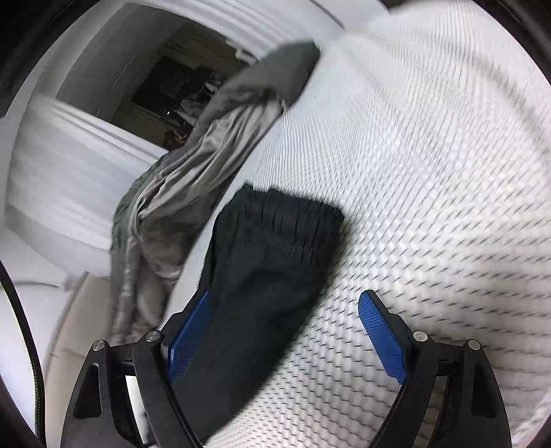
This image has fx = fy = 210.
(1) Report the depth value at the spot at (186, 109). Use centimetres.
Solution: I'd estimate 252 cm.
(2) Please report the distance between the lens and the spot at (215, 145). Use centimetres.
Solution: About 58 cm.
(3) Find the distance between the spot at (215, 145) and the spot at (112, 157). Use centimetres.
Solution: Estimated: 130 cm.
